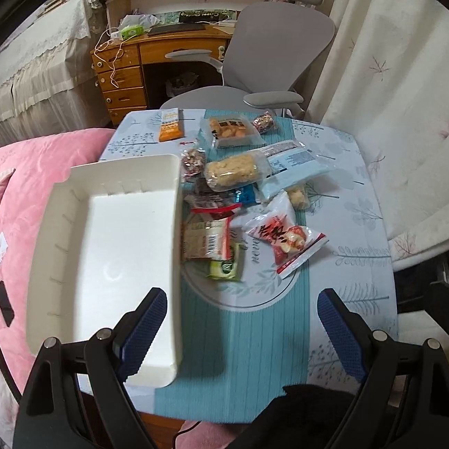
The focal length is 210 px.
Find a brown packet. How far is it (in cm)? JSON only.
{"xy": [205, 240], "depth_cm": 31.5}
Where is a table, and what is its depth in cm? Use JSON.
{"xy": [345, 214], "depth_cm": 39.6}
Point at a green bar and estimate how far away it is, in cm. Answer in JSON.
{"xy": [224, 269], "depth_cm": 30.8}
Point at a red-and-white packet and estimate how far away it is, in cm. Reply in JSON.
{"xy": [286, 238], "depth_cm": 30.9}
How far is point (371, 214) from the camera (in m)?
0.407
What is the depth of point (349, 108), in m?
0.446
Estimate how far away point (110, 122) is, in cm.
123.7
